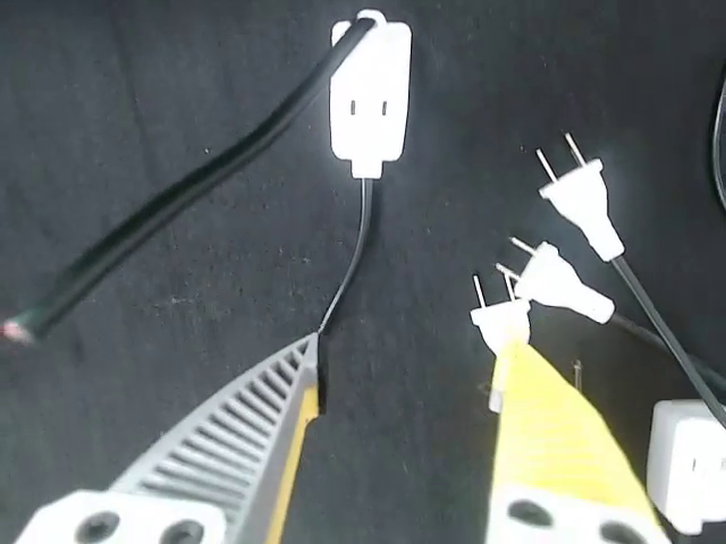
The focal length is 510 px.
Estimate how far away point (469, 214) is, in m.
0.213
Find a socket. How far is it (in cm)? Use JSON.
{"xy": [369, 98], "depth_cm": 18.8}
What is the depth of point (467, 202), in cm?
21.2
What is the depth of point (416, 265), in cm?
21.9
